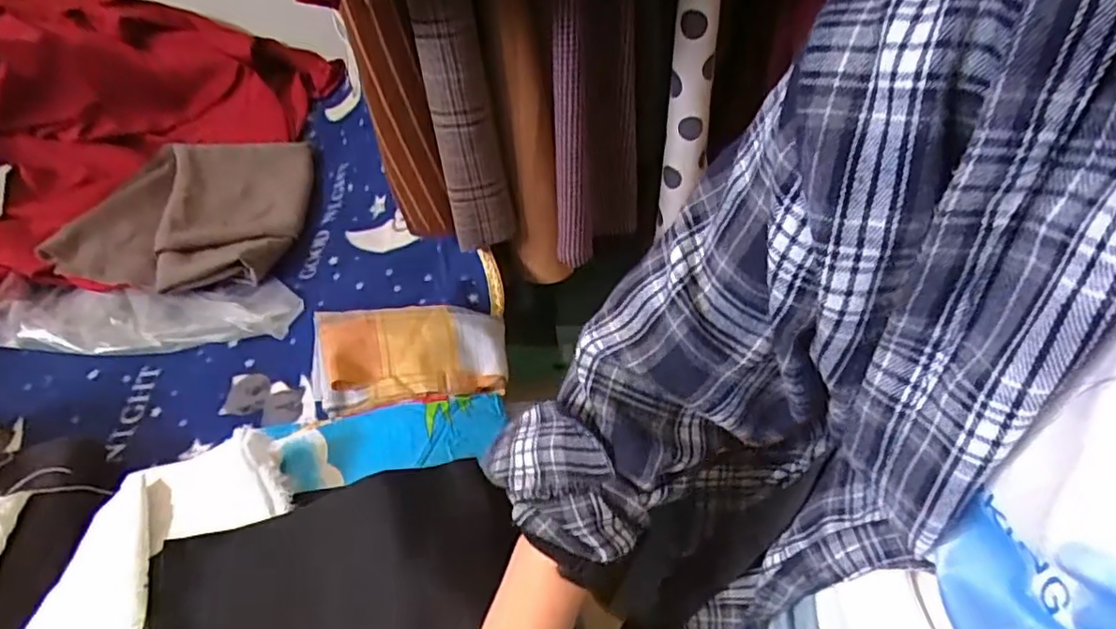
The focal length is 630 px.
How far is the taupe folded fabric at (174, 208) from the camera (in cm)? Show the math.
Endpoints: (44, 241), (298, 236)
True span ≈ 31.9 cm
Apparent span = sqrt((298 - 44)^2 + (241 - 236)^2) = 254 px
Depth = focal length * true span / apparent span = 630 * 31.9 / 254 = 79.1 cm
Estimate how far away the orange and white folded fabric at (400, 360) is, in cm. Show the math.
Endpoints: (314, 366), (506, 354)
True span ≈ 18.6 cm
Apparent span = sqrt((506 - 314)^2 + (366 - 354)^2) = 192 px
Depth = focal length * true span / apparent span = 630 * 18.6 / 192 = 61.0 cm
